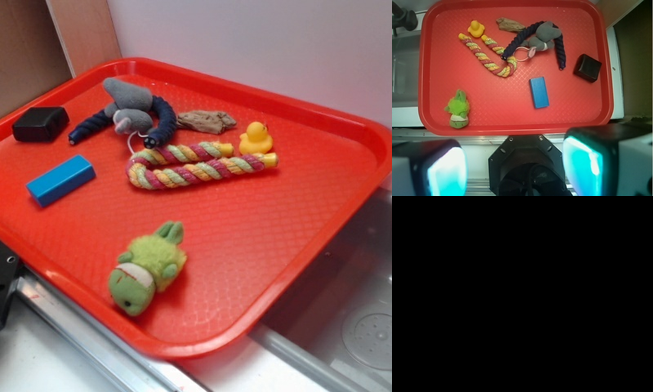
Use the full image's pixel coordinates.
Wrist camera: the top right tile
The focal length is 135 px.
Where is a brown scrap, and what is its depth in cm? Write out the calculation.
Pixel: (510, 24)
Opposite edges: (496, 22), (523, 28)
Size in pixels = √((523 − 496)² + (28 − 22)²) = 28 px
Physical size ≈ 6.1 cm
Depth = focal length × physical size ÷ size in pixels = 135 × 6.1 ÷ 28 = 29.4 cm
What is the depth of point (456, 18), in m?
0.293
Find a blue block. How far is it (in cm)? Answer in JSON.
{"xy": [539, 92], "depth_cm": 28.0}
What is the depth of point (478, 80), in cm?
28.8
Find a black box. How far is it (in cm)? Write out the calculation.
Pixel: (587, 68)
Opposite edges: (577, 63), (598, 73)
Size in pixels = √((598 − 577)² + (73 − 63)²) = 23 px
Physical size ≈ 5.1 cm
Depth = focal length × physical size ÷ size in pixels = 135 × 5.1 ÷ 23 = 29.9 cm
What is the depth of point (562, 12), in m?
0.301
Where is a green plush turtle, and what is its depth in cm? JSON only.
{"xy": [458, 109], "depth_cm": 26.5}
